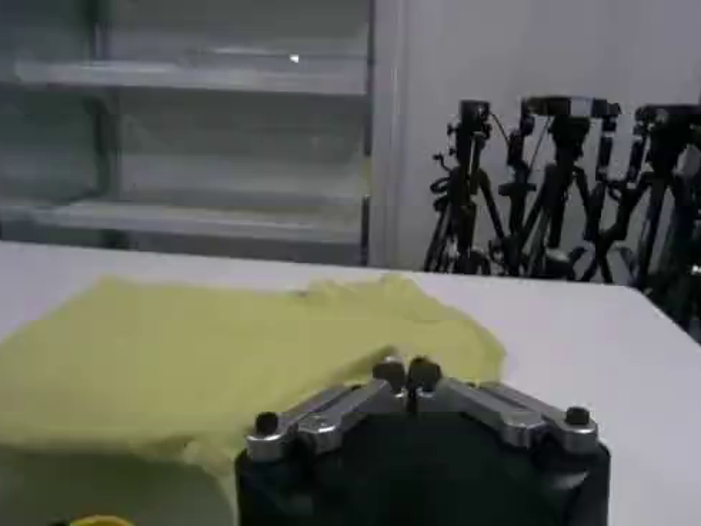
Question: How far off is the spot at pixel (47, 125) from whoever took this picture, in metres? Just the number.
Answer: 1.41

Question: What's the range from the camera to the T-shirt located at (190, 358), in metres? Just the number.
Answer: 0.48

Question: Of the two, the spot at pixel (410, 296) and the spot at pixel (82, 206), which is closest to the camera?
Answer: spot at pixel (410, 296)

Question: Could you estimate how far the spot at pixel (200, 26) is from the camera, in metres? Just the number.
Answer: 1.52

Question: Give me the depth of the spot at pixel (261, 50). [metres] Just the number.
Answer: 1.51

